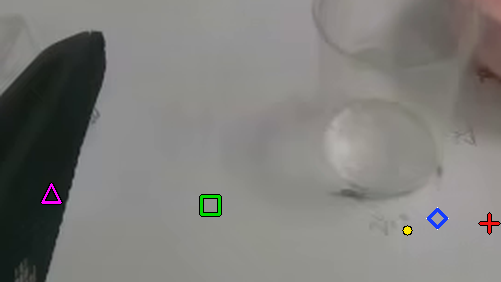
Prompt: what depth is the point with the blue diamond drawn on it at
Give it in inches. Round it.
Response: 13 in or so.

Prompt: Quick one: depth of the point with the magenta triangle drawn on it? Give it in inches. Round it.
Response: Approximately 4 in.

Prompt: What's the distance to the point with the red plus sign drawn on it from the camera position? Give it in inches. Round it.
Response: About 13 in from the camera.

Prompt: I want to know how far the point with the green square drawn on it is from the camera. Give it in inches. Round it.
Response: It's roughly 13 in from the lens.

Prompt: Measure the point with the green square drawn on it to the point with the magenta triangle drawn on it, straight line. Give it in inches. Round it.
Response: Looks like 10 in.

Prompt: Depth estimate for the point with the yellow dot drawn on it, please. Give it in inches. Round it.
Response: Looks like 13 in.

